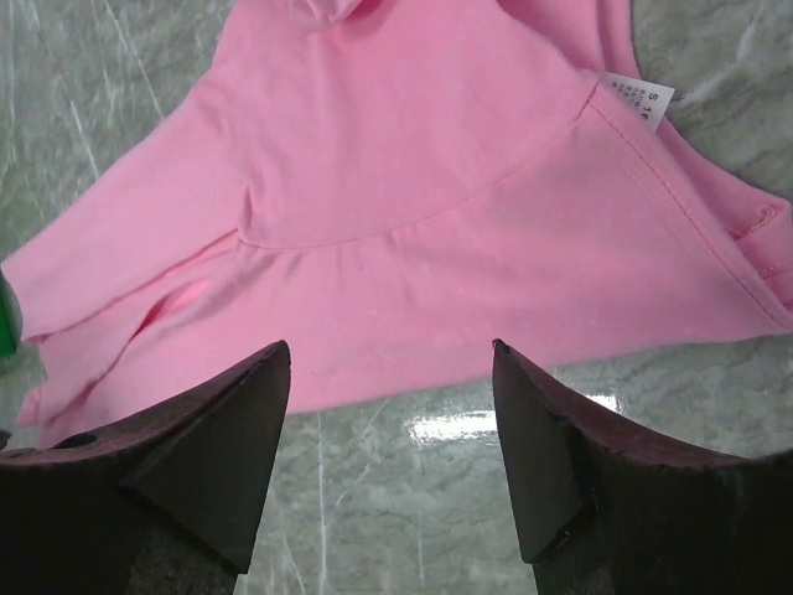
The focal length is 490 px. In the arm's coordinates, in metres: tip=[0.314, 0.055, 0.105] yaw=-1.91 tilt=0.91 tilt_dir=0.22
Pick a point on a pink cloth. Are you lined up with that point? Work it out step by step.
Pink cloth: pixel (405, 185)
Spot straight below the gripper: (510, 310)
Gap right in the image ≈ -0.051 m
Gap up in the image ≈ 0.058 m
Image right, in the arm's axes = (cos(yaw), sin(yaw)) = (cos(-1.91), sin(-1.91)) = (-0.333, -0.943)
Image up, in the arm's axes = (-sin(yaw), cos(yaw)) = (0.943, -0.333)
Move = gap right × image right + gap up × image up = -0.051 × (-0.333, -0.943) + 0.058 × (0.943, -0.333) = (0.072, 0.029) m
Goal = tip + move = (0.314, 0.055) + (0.072, 0.029) = (0.386, 0.084) m
Length of the move = √(0.072² + 0.029²) = 0.078 m
Lined up (within 0.02 m)? 0.078 ≥ 0.02, so no
